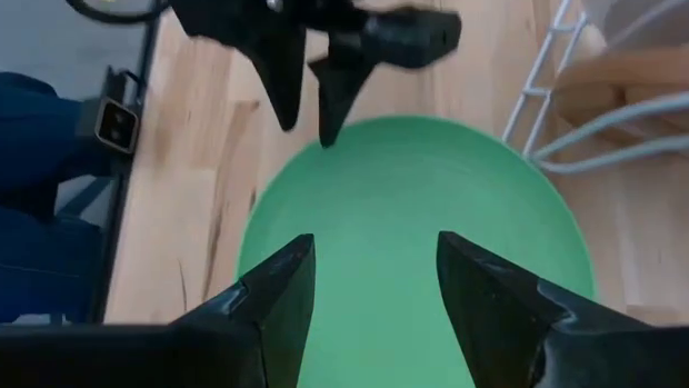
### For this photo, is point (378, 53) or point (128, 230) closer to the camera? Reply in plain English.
Point (378, 53) is closer.

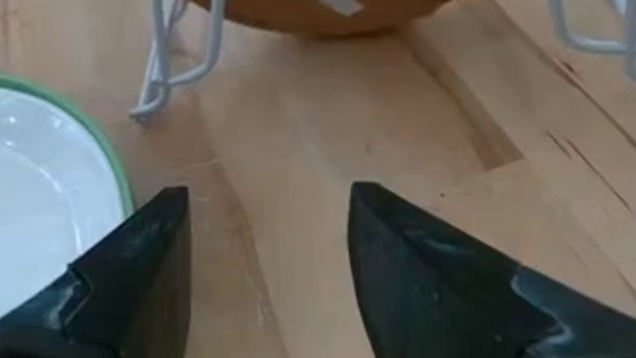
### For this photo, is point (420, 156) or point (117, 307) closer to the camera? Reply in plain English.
Point (117, 307) is closer.

